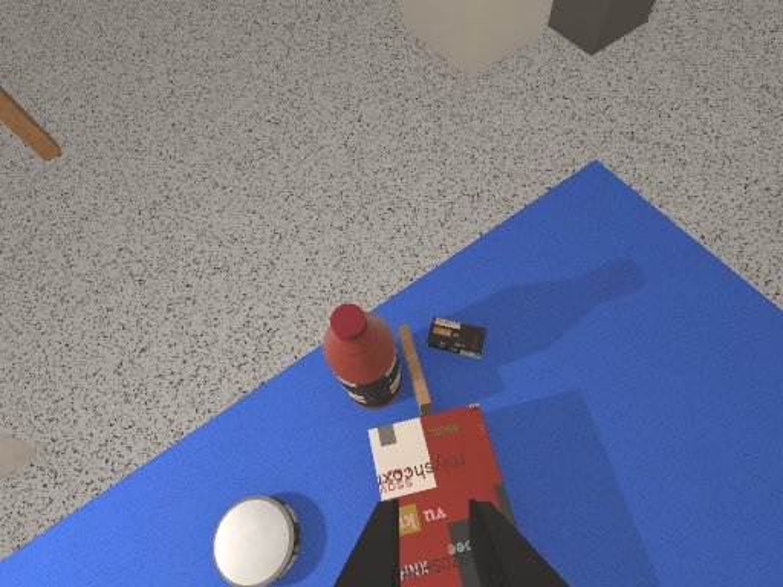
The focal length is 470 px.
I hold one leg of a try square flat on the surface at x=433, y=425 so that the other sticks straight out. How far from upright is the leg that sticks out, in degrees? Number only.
0
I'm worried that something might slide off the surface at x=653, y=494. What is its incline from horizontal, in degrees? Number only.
0
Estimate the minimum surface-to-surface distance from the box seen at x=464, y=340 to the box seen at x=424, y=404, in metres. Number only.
0.019
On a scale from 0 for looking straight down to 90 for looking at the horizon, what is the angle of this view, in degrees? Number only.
26
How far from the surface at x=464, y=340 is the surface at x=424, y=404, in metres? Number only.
0.113
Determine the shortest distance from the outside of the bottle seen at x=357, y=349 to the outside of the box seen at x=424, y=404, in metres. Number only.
0.008
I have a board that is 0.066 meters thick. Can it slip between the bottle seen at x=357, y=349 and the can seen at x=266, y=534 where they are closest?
Yes
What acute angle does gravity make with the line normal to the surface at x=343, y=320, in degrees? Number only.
0
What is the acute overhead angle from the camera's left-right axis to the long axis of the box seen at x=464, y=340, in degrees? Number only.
15
